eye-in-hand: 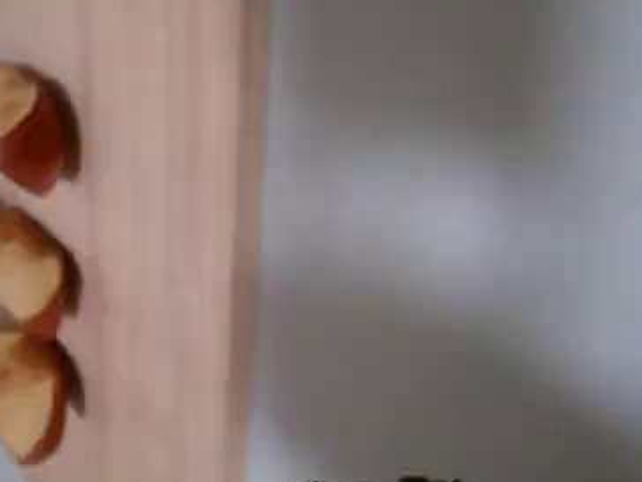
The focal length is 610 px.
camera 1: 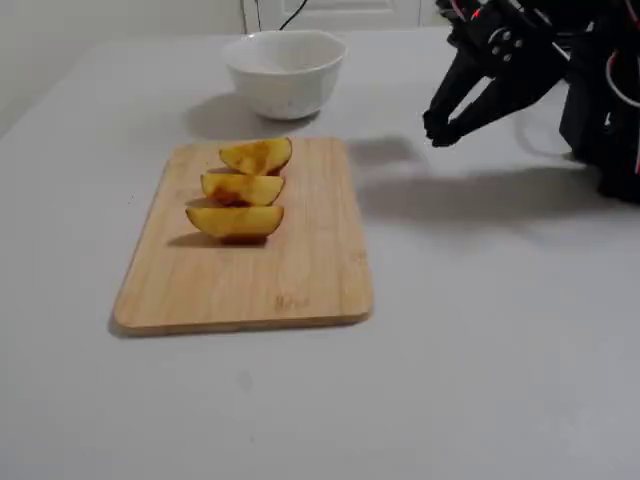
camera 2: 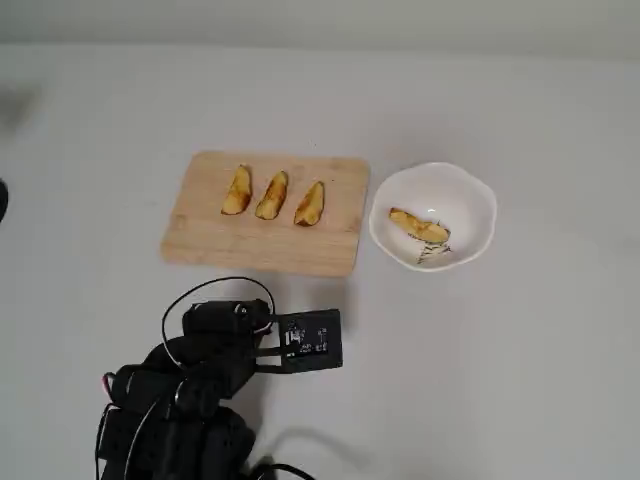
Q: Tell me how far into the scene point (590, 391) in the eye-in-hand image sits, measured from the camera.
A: 4.6 inches.
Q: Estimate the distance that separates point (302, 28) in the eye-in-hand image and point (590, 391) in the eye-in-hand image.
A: 3.5 inches.
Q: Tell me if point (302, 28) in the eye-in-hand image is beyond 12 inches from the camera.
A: Nope.
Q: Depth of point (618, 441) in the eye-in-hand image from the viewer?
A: 4.6 inches.
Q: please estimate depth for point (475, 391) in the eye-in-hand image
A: 5.2 inches.
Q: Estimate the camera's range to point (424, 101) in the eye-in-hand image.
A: 4.7 inches.
